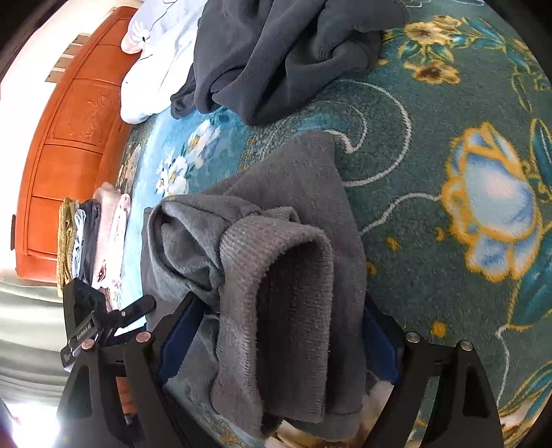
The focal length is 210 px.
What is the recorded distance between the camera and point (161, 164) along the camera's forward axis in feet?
1.188

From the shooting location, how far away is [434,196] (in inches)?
3.50

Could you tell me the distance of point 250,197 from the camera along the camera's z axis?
0.125 m

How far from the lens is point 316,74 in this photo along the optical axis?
119mm

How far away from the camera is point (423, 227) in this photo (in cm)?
9.2

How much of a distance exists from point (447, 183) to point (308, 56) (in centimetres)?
13.2

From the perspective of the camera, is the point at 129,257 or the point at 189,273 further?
the point at 129,257

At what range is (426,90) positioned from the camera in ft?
0.286

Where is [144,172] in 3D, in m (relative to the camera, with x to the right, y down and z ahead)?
(-0.331, -0.162, 0.450)

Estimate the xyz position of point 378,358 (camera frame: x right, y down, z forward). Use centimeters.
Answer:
(4.5, 5.3, 7.3)

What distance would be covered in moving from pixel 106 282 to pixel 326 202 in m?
0.697

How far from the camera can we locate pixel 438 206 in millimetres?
87

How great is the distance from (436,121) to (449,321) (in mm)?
114

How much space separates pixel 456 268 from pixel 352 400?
0.289 ft

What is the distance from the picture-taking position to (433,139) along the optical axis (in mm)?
88

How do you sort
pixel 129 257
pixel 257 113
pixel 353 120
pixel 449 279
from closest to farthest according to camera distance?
pixel 449 279
pixel 353 120
pixel 257 113
pixel 129 257

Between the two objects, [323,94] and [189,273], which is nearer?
[189,273]
